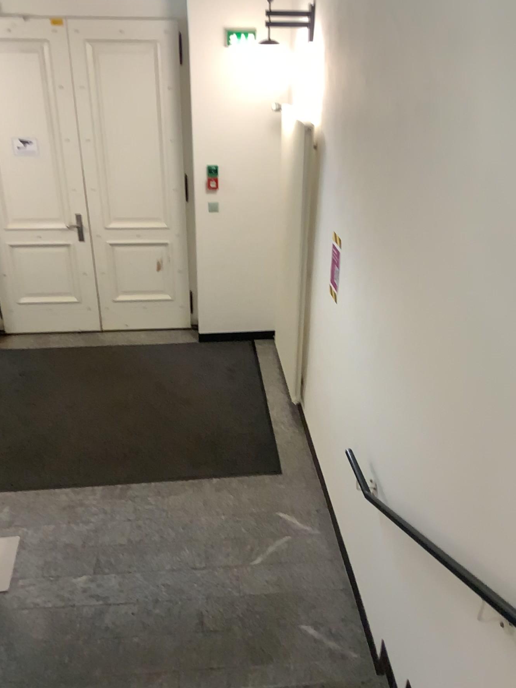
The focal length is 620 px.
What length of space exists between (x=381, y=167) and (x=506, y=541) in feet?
5.43

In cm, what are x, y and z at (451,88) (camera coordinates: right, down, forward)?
(59, -78, 189)

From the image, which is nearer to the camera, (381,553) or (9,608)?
(381,553)

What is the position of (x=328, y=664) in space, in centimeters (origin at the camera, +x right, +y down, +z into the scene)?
(33, 149, 290)

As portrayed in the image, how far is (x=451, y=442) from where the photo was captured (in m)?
1.98

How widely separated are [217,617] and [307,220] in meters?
2.50

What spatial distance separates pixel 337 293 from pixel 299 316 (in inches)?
39.5

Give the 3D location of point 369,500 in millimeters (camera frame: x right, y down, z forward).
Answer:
(541, 763, 3029)

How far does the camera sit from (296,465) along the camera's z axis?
425cm

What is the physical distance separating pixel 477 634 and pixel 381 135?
1.94 metres

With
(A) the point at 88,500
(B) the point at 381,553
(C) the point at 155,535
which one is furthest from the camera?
(A) the point at 88,500

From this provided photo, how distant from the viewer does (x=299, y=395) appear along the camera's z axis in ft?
16.0

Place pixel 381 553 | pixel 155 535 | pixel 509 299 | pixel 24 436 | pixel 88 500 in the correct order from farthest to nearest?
pixel 24 436
pixel 88 500
pixel 155 535
pixel 381 553
pixel 509 299

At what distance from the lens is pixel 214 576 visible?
3.40 metres

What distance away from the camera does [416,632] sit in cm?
239

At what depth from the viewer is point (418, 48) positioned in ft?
7.09

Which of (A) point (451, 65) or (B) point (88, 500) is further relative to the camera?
(B) point (88, 500)

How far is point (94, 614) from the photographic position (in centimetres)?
318

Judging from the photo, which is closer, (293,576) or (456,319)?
(456,319)

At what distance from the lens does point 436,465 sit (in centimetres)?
212

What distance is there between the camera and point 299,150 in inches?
164

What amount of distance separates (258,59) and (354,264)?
1.72 m

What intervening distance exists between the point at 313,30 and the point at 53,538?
363 centimetres
